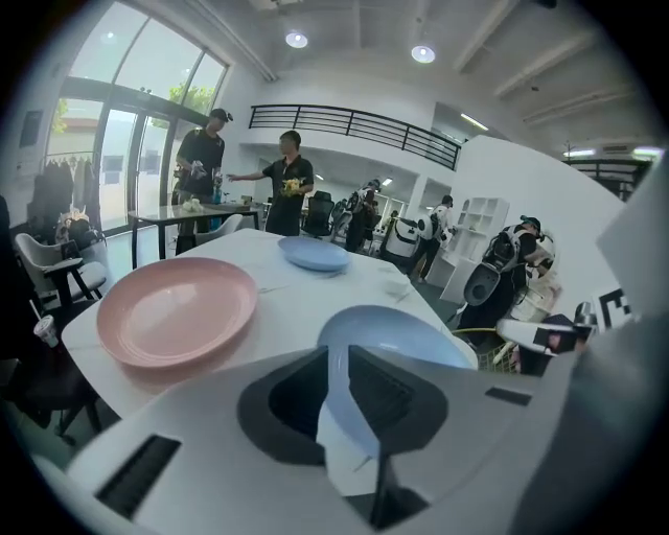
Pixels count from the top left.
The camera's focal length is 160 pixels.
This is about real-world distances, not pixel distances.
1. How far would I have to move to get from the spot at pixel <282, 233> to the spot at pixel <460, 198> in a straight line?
12.6 feet.
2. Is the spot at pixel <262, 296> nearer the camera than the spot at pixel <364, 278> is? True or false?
True.
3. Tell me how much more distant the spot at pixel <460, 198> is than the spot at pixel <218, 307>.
8.6 feet.
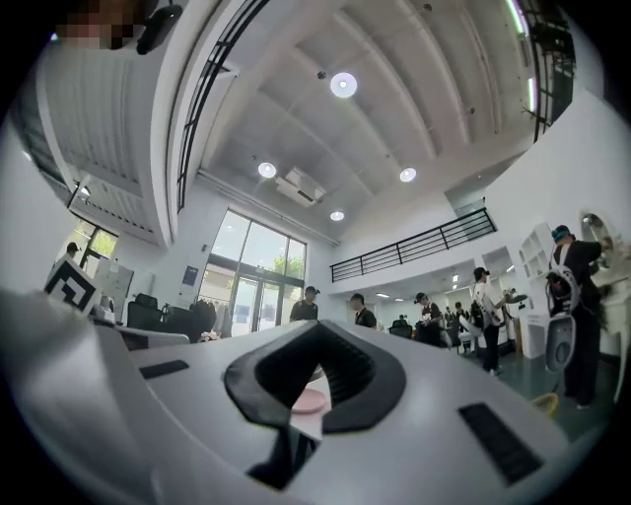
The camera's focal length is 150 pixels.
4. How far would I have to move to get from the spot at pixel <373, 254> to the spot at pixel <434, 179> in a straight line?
11.8 feet.
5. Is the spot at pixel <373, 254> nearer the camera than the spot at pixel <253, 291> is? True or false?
False.
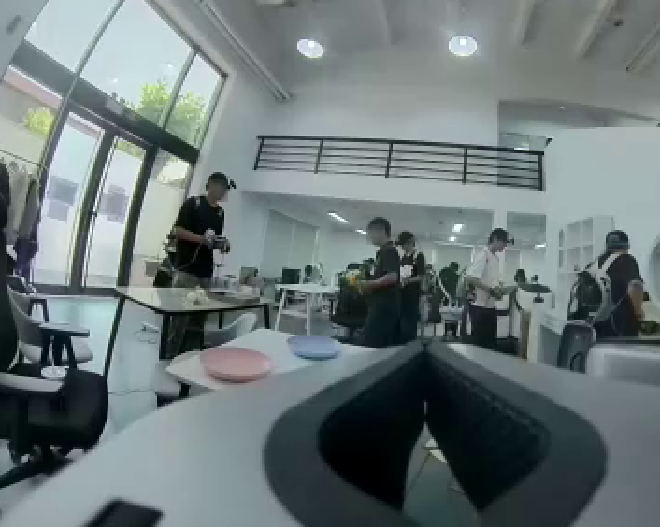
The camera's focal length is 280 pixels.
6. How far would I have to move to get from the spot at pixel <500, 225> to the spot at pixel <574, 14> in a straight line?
15.1 feet.
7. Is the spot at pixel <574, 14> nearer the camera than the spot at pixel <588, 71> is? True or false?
True.
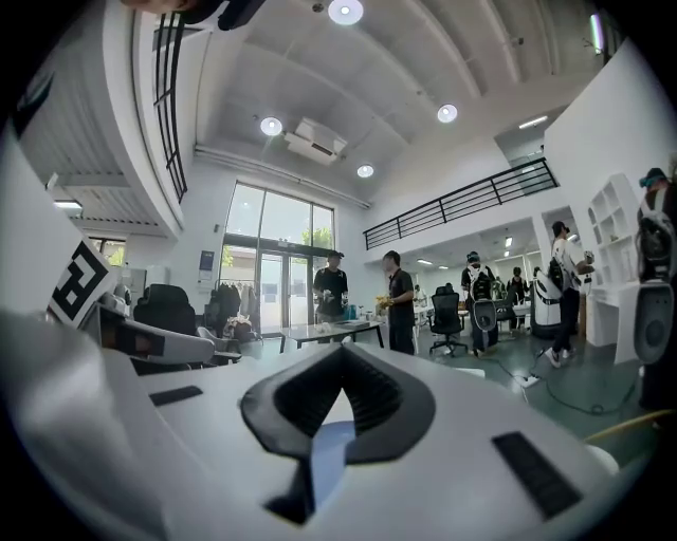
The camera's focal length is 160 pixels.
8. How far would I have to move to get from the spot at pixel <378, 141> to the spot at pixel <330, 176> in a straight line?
6.8 feet.
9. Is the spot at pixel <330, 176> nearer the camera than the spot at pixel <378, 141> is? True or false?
False.
